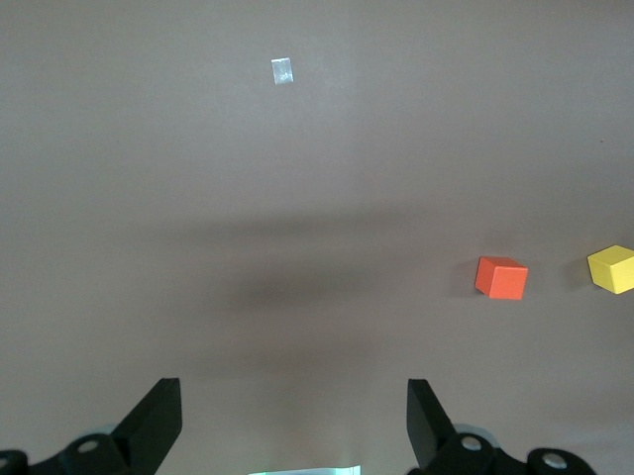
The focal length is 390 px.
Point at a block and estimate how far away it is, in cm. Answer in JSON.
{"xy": [610, 264], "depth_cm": 56.1}
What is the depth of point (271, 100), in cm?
50.5
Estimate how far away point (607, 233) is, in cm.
59.1
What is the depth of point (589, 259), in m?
0.596
